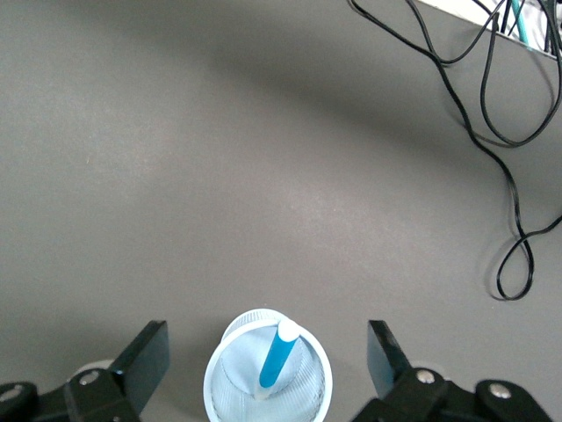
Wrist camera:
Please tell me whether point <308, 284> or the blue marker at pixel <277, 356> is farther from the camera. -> point <308, 284>
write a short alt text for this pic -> A wrist camera view of an open black gripper over a white container with a blue and white stick-like item inside, with black cables on a gray surface.
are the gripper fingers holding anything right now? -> No, the fingers are open with nothing clamped between them.
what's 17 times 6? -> 17 times 6 is 102.
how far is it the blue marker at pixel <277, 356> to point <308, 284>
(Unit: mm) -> 114
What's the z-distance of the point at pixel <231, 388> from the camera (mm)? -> 294
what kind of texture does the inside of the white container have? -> a fine mesh or grid-like texture
